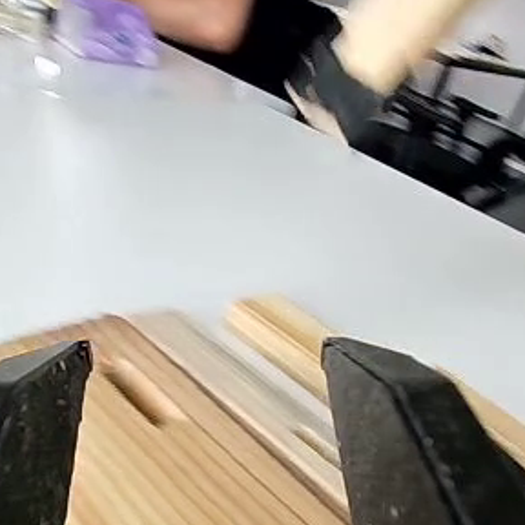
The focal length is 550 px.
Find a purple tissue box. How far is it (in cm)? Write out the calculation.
Pixel: (102, 28)
Endpoints: (58, 18), (156, 41)
Apparent span = sqrt((156 - 58)**2 + (41 - 18)**2) = 101 px
Real span ~ 13.6 cm
Depth = focal length * real span / apparent span = 550 * 13.6 / 101 = 74.1 cm
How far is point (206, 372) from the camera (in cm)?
24.3
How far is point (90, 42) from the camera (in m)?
0.735
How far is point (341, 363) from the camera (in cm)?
9.0
